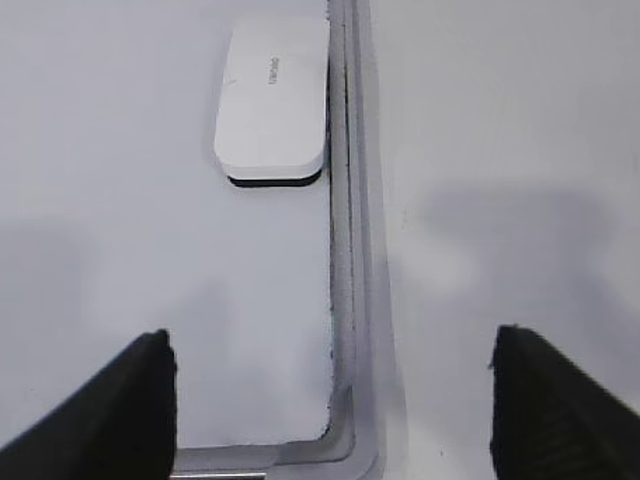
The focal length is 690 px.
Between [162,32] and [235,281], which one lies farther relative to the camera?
[162,32]

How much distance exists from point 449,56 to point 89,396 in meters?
0.400

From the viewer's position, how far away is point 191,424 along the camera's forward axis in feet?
1.015

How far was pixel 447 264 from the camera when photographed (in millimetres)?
357

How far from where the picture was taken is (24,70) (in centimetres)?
45.5

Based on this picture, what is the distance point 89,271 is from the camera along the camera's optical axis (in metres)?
0.361

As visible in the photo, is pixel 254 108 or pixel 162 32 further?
pixel 162 32

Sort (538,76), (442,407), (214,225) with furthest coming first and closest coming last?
(538,76) → (214,225) → (442,407)

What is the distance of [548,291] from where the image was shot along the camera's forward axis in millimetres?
345

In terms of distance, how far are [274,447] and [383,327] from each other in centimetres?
8.0

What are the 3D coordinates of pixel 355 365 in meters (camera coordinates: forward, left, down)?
(0.317, -0.016, 0.058)

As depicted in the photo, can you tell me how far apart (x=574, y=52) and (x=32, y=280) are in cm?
35.6

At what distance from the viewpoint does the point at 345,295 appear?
1.116 feet

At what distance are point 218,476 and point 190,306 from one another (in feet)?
0.285

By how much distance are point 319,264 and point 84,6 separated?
28.2 cm

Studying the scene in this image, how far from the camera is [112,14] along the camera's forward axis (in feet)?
1.596

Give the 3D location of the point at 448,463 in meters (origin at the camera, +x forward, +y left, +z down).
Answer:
(0.299, -0.056, 0.097)

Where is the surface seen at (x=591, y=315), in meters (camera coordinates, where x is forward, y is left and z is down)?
(0.337, -0.133, 0.037)

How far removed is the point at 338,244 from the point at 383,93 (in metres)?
0.125

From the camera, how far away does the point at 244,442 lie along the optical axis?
11.83 inches

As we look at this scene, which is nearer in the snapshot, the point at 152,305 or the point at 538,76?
the point at 152,305

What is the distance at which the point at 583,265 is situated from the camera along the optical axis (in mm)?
353

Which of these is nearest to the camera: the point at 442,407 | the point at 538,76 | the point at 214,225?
the point at 442,407
